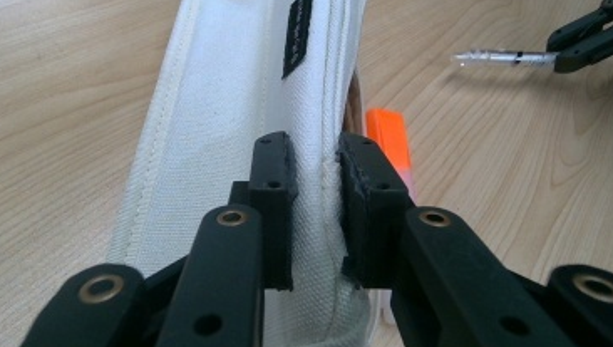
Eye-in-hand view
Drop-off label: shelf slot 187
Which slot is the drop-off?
The drop-off is shelf slot 187.
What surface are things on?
A light wood-grain tabletop.
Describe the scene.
A black gripper is pinching a white fabric item with a dark label, above a light wood-grain surface. Behind it is something with a bright orange end. At the upper right, another black gripper holds a thin, clear, pen-like object.
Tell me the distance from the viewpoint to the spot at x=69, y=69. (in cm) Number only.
18.3
